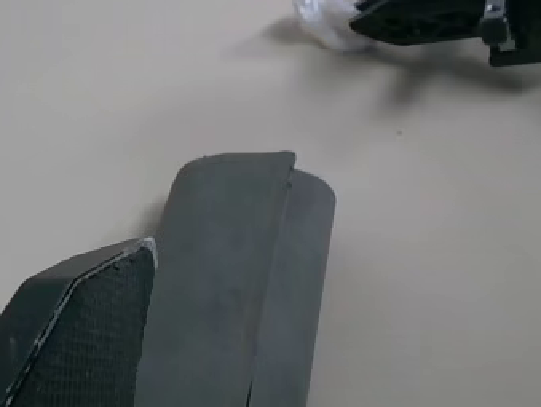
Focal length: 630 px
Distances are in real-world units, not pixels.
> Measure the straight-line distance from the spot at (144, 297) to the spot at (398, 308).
0.149 m
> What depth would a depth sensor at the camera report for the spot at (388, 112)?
0.307 m
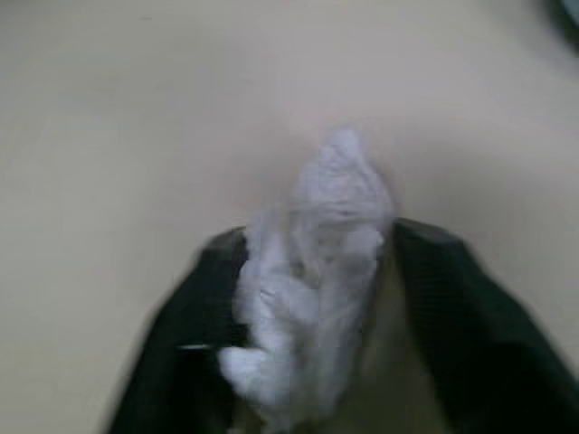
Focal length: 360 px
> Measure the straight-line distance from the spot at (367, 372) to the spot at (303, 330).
0.018 m
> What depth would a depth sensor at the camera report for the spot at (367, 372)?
0.078 m
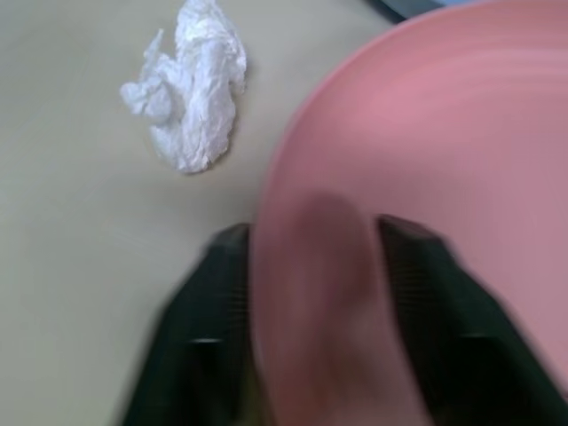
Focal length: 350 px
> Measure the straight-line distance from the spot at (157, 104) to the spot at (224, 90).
0.026 m
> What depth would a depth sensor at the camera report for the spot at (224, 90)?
0.122 m
